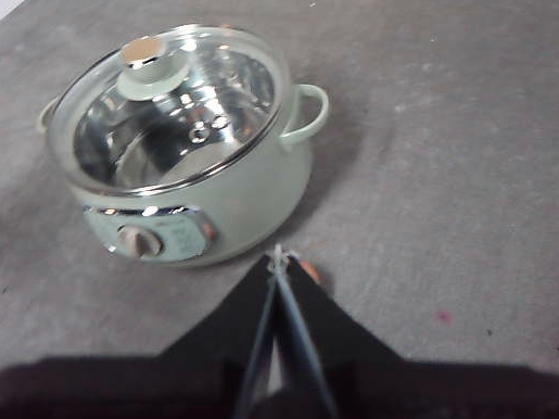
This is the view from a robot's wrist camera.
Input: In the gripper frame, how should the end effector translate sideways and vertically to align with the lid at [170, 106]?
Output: left by 12.2 centimeters, down by 5.8 centimeters
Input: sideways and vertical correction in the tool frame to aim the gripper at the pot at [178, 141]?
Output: left by 11.8 centimeters, down by 10.0 centimeters
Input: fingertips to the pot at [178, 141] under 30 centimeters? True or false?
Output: false
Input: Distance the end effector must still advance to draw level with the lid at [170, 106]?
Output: 41.5 centimeters
